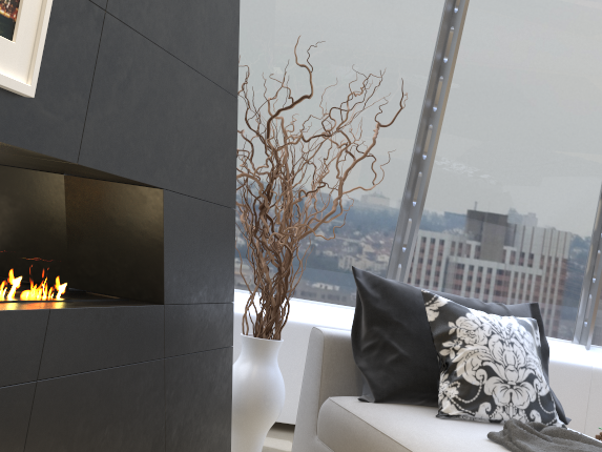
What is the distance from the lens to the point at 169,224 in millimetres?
3296

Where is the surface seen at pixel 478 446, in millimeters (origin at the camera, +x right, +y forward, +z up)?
(617, 3244, -763)

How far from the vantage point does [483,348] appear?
3.89 m

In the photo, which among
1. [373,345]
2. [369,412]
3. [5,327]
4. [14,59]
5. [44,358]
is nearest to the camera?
[14,59]

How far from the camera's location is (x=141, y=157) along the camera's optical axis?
2986mm

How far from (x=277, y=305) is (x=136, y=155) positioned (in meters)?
1.93

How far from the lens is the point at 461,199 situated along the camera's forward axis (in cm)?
581

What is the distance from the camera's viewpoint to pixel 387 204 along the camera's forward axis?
5797 millimetres

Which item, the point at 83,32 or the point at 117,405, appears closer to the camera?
the point at 83,32

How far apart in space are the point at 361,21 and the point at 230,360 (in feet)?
7.60

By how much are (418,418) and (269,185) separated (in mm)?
1416

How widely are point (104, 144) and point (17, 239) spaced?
21.9 inches

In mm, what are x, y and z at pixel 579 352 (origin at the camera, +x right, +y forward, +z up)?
(1724, 5726, -784)

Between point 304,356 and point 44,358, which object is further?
point 304,356

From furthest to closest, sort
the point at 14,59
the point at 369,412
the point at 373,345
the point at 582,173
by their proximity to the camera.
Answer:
the point at 582,173 > the point at 373,345 > the point at 369,412 > the point at 14,59

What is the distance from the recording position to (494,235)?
19.3ft

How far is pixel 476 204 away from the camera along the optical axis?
582 centimetres

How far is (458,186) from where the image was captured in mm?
5782

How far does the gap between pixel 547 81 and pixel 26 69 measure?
404cm

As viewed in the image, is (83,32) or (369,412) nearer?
(83,32)

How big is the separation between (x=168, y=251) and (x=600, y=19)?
3446 millimetres

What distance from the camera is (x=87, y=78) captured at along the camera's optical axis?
258cm

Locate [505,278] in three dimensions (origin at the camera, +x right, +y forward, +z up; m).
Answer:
(1.32, 5.96, -0.33)
